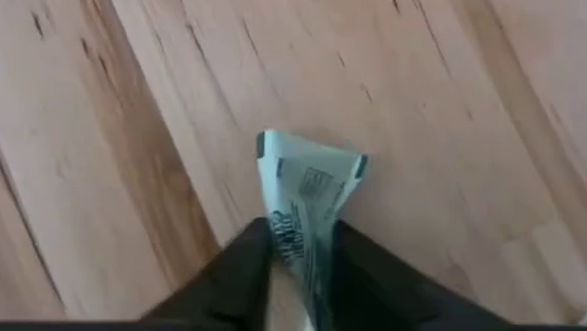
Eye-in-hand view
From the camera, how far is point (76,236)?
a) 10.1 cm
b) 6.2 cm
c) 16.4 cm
a)
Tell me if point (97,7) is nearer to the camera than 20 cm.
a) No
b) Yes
b)
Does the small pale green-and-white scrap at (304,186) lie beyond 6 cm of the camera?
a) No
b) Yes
b)
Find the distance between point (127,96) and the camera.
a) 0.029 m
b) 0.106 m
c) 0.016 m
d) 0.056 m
b)
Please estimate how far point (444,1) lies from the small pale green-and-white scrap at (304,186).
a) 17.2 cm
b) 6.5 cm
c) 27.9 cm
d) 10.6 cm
b)
